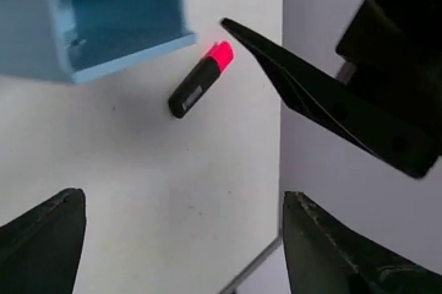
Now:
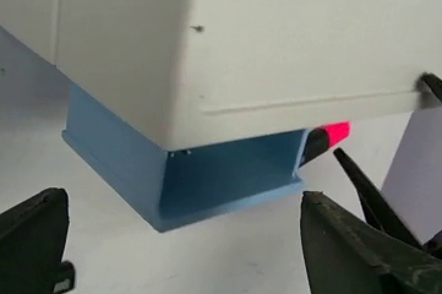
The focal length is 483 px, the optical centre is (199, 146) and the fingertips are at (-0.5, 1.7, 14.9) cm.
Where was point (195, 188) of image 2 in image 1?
[96, 46]
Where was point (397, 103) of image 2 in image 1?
out of view
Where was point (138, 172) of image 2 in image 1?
[33, 35]
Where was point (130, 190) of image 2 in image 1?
[33, 62]
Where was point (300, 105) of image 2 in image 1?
out of view
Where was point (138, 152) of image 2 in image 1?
[26, 16]
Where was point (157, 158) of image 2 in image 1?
[44, 6]
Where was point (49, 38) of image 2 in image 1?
out of view
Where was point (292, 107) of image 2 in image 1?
out of view
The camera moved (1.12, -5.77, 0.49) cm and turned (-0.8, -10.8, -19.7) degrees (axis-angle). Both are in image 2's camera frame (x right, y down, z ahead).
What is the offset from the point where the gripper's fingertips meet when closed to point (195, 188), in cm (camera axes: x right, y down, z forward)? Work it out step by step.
Match in image 1: (96, 46)
Lens distortion: small
Without the rotation = (96, 46) rotated by (0.8, 10.8, 19.7) degrees = (227, 27)
Disparity in y = 27 - 188 = -161 px
Pixels from centre = 27 - 146 = -119 px
Depth = (focal length * move down - pixels from centre * move ahead) / disparity = (483 * (-5.77) - (-119) * 0.49) / (-161) = (-2786.91 - (-58.31)) / (-161) = -2728.6 / (-161) = 16.9 cm
Right of the camera = (x - centre x) * depth / focal length = (195 - 199) * 16.9 / 483 = -0.1 cm
Down from the camera = (y - centre y) * depth / focal length = (188 - 146) * 16.9 / 483 = 1.5 cm
Offset = (right, down, depth) - fingertips = (-0.1, 1.5, 16.9) - (-0.5, 1.7, 14.9) = (0.4, -0.2, 2.0) cm
Would the fingertips close on that exact spot? maybe
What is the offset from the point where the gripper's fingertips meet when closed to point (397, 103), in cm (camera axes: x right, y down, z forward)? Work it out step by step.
Match in image 1: out of view, so can't triangulate
Depth ≈ 22.2 cm
Right of the camera = (x - centre x) * depth / focal length = (397 - 199) * 22.2 / 483 = 9.1 cm
Down from the camera = (y - centre y) * depth / focal length = (103 - 146) * 22.2 / 483 = -2.0 cm
Offset = (right, down, depth) - fingertips = (9.1, -2.0, 22.2) - (-0.5, 1.7, 14.9) = (9.6, -3.7, 7.3) cm
Would the fingertips close on that exact spot? no
